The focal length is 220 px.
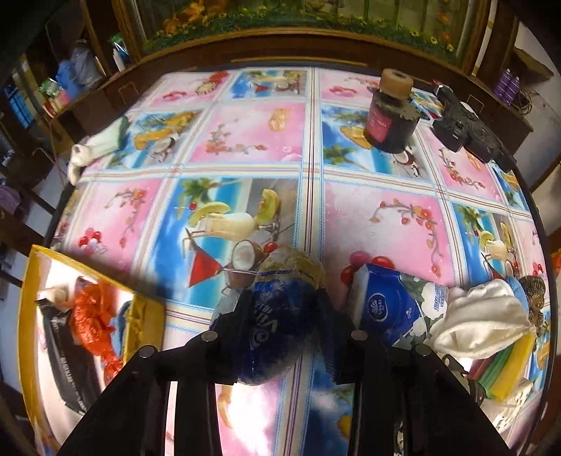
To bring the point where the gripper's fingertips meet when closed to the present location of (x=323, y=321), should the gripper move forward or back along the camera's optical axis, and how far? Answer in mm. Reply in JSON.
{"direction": "back", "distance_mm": 35}

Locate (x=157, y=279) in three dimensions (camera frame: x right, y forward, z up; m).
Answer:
(-0.104, 0.154, -0.032)

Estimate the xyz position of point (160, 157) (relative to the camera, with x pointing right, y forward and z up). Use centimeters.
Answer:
(-15.0, 21.7, 10.1)

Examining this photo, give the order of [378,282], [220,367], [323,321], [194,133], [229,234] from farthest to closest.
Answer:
[194,133]
[229,234]
[378,282]
[323,321]
[220,367]

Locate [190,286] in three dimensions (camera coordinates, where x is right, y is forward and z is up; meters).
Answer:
(-0.071, 0.152, -0.035)

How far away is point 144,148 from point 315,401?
0.334 meters

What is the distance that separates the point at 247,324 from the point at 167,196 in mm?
162

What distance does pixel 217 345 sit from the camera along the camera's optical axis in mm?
72

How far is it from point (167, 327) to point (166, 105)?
1.116 ft

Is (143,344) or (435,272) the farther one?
(435,272)

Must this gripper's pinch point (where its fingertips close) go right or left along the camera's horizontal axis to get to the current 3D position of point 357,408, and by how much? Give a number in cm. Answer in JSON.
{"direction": "right", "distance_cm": 2.0}

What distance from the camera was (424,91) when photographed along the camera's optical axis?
297mm

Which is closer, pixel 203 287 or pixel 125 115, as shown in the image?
pixel 203 287

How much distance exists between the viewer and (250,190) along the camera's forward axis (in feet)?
0.614

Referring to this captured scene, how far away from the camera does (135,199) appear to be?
191 millimetres

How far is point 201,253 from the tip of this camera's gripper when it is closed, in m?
0.080

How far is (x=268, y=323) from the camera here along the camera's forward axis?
99 millimetres

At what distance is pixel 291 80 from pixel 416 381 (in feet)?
1.288

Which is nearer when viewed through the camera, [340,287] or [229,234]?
[340,287]

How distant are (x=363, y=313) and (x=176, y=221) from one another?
0.167 m

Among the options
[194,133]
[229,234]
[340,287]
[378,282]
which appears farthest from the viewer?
[194,133]

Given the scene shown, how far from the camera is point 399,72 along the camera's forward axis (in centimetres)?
13.8

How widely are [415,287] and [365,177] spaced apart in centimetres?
11.6

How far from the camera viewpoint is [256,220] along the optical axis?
174 millimetres

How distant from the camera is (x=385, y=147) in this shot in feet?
0.666

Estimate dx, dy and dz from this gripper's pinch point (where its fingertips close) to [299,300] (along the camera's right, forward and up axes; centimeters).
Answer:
(0.7, -2.0, 0.5)

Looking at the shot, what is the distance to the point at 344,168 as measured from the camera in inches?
7.72
